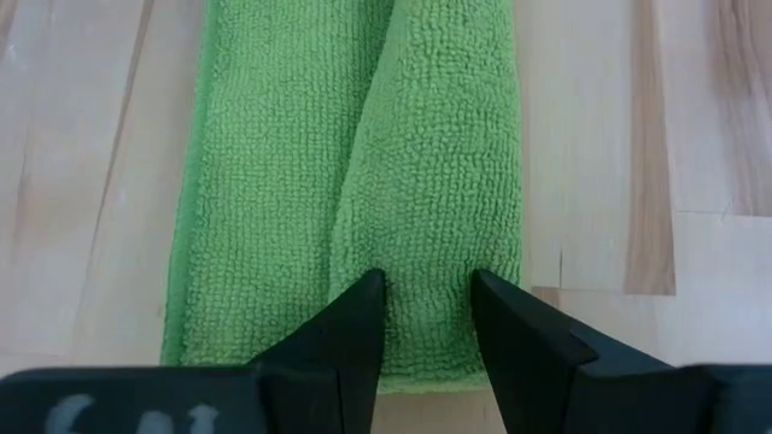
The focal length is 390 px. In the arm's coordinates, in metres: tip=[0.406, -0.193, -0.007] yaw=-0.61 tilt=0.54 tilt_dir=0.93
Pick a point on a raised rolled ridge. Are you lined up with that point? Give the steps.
Raised rolled ridge: at (446, 134)
Going straight down, the gripper lands at: (425, 289)
Error right in the picture ≈ 0.005 m
Error up in the picture ≈ 0.041 m
Picture right, in the arm's axes = (cos(yaw), sin(yaw)) = (cos(-0.61), sin(-0.61)) = (0.820, -0.573)
Picture up, in the arm's axes = (-sin(yaw), cos(yaw)) = (0.573, 0.820)
Move = error right · picture right + error up · picture up = 0.005 · (0.820, -0.573) + 0.041 · (0.573, 0.820) = (0.028, 0.031) m
Target = tip + move = (0.406, -0.193) + (0.028, 0.031) = (0.434, -0.162) m
Distance to move = √(0.028² + 0.031²) = 0.042 m
Lined up (within 0.02 m)? 0.042 ≥ 0.02, so no
